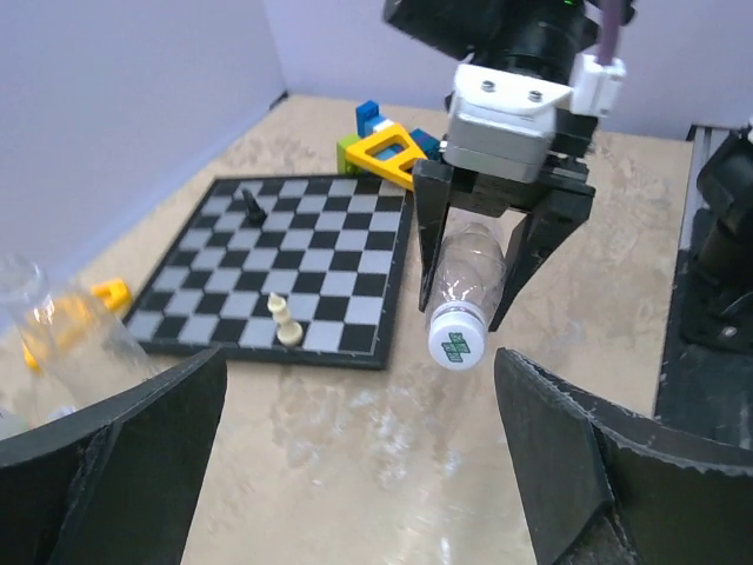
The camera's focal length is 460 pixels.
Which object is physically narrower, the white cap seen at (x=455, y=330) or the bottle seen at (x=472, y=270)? white cap
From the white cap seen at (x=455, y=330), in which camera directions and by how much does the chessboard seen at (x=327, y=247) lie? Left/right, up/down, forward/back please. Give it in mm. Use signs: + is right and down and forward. [-105, -69, +320]
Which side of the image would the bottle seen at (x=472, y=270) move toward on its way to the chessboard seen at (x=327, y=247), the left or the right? left
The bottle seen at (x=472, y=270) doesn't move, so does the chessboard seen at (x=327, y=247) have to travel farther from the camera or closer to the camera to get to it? closer
